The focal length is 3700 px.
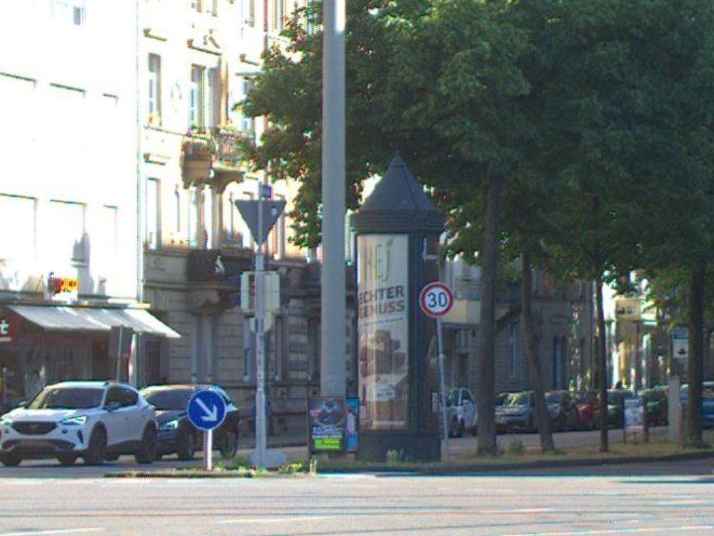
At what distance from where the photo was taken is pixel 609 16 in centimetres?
6814

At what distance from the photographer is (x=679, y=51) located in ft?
231

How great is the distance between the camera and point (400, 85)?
7090 cm

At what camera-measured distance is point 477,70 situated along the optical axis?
218 ft

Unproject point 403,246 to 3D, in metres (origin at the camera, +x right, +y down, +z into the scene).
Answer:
(0.81, -0.36, 65.30)

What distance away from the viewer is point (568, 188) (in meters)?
74.8

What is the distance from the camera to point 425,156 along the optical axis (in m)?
70.6

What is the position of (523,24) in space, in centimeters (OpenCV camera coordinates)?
(298, -431, 6625)

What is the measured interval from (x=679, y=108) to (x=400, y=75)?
17.2ft

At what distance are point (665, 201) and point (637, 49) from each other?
11.7 m

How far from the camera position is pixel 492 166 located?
70960 mm

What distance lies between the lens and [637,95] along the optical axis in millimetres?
69129

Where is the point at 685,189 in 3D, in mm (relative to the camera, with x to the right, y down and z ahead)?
(6650, -1584, 75158)

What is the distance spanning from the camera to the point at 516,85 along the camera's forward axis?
67.7 metres
